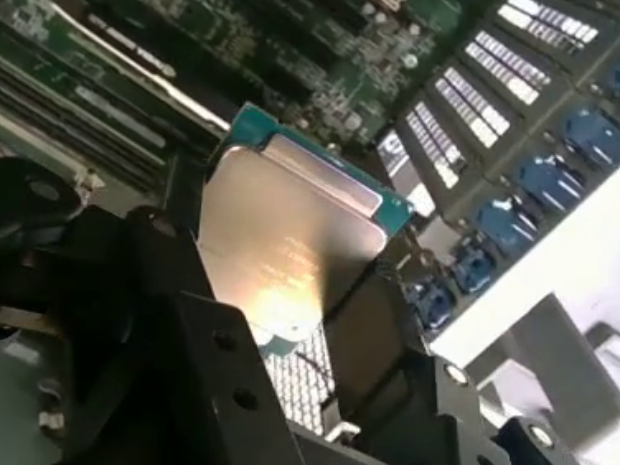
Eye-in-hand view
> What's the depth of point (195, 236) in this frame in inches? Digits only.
4.7
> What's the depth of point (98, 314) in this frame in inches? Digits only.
4.0
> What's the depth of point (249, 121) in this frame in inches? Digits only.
5.3
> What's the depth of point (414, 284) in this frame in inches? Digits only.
10.1
